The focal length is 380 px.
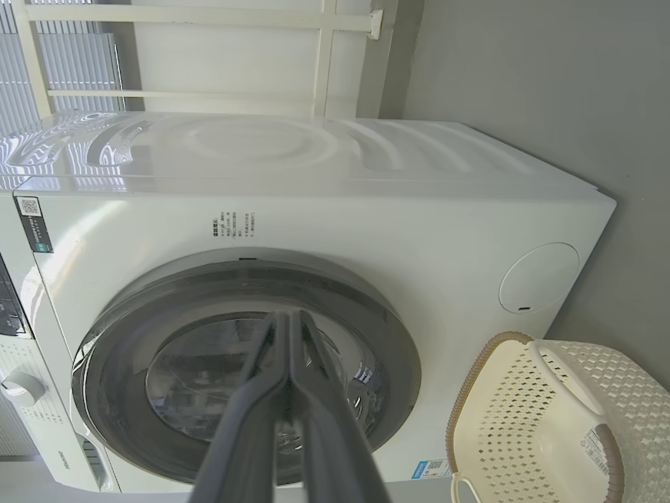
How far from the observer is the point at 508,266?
47.9 cm

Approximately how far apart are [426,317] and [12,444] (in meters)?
2.003

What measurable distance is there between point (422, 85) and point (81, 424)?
1.005 meters

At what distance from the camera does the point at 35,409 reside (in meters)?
0.469

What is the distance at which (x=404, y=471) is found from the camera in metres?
0.700

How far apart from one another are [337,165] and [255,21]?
696mm

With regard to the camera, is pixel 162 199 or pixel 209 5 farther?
pixel 209 5

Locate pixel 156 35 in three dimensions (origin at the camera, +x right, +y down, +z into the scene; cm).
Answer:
(-45.5, -55.7, 91.0)

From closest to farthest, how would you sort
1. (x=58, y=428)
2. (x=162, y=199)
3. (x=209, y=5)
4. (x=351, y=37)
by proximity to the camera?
(x=162, y=199), (x=58, y=428), (x=209, y=5), (x=351, y=37)

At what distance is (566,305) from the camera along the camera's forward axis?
21.54 inches

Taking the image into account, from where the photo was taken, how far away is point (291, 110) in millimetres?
1092

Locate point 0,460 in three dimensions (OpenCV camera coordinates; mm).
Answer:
(-1510, 953, 1437)

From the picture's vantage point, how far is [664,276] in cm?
43.3

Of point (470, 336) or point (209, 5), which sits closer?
point (470, 336)

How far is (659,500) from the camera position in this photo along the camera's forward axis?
0.351 meters

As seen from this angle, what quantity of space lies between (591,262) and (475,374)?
20.3 centimetres

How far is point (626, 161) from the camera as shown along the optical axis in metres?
0.476

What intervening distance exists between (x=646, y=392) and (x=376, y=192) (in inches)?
12.53

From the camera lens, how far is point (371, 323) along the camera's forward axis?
0.422m

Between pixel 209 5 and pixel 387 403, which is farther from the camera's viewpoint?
pixel 209 5

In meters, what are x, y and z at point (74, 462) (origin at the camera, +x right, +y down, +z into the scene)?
(-0.415, 0.340, 0.532)

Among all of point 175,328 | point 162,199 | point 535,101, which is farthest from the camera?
point 535,101

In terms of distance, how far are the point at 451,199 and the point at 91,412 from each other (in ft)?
1.631
